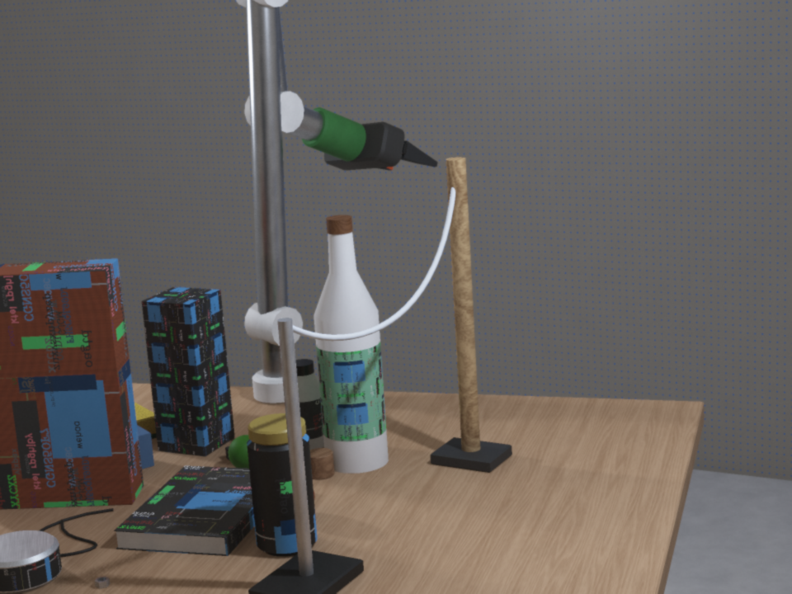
The depth at the box at (188,370) is 1.7 m.
The depth at the jar at (276,485) is 1.4 m.
The depth at the bottle at (350,361) is 1.6 m.
The depth at pixel (139,466) is 1.7 m.
The depth at pixel (375,369) is 1.7 m.
The depth at pixel (728,568) is 3.3 m.
The camera is separated from pixel (11,426) by 1.6 m.
The estimated depth of pixel (621,406) from the camera is 1.8 m.
